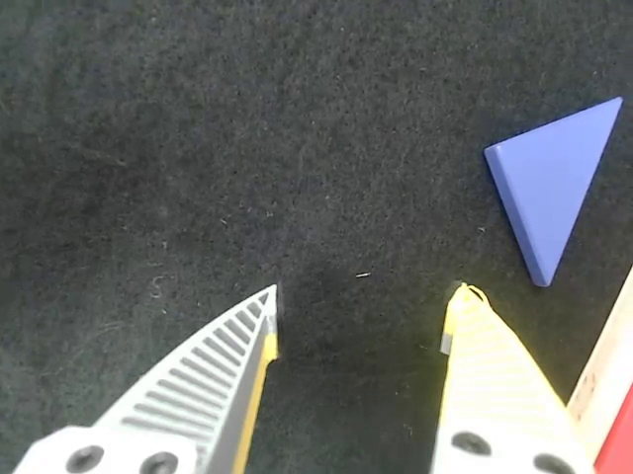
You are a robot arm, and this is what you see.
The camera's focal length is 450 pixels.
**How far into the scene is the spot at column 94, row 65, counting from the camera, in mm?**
139 mm

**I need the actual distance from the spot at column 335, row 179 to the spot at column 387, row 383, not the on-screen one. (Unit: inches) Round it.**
3 in

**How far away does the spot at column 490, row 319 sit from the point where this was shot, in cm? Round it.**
11 cm

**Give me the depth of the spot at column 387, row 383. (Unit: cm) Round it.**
14 cm

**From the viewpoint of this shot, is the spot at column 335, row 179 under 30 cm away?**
yes

